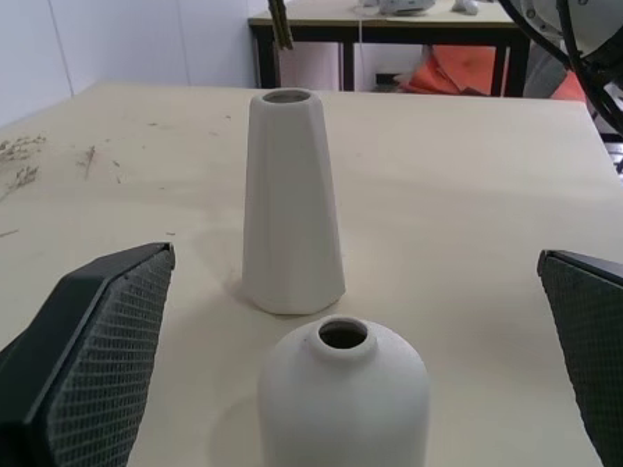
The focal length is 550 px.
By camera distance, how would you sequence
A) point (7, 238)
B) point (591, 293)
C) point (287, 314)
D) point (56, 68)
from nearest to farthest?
point (591, 293) → point (287, 314) → point (7, 238) → point (56, 68)

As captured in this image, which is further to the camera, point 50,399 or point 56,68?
point 56,68

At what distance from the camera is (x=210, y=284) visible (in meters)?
0.413

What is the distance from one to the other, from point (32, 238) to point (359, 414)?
0.402 m

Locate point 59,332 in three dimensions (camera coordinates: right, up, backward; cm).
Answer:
(-3.1, -1.2, -6.8)

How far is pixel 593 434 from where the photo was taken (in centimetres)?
8.4

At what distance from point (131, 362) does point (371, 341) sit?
13.7 centimetres

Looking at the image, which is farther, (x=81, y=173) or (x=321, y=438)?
(x=81, y=173)

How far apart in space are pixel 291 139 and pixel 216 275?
14.5cm

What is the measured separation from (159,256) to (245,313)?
29.2 cm

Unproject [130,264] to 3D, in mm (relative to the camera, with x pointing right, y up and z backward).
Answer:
(-29, -5, -87)

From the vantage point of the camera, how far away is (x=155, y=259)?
94mm

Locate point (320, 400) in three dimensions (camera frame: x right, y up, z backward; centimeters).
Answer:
(0.3, -6.1, -20.0)

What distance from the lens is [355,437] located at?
0.646ft

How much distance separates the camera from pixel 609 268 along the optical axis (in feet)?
0.276

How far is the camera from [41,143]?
710 millimetres

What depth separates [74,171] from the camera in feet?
2.035

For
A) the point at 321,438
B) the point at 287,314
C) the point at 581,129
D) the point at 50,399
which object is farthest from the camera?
the point at 581,129

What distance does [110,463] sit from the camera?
0.073 m

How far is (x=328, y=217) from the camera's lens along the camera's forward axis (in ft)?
1.127

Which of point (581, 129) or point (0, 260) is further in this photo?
point (581, 129)

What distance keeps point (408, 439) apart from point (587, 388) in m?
0.134

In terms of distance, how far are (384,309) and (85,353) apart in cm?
32.9
